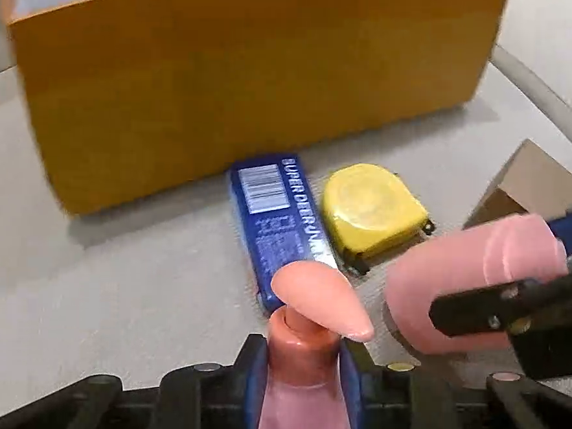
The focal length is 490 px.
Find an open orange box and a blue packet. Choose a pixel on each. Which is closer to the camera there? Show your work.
Open orange box: at (256, 47), depth ≈ 21.7 cm
Blue packet: at (285, 225), depth ≈ 24.6 cm
Compare the depths: 21.7 < 24.6
Closer: open orange box
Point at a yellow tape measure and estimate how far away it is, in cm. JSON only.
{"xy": [372, 212], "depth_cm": 25.5}
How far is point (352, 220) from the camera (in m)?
0.251
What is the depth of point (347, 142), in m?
0.310
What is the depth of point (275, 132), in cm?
26.9
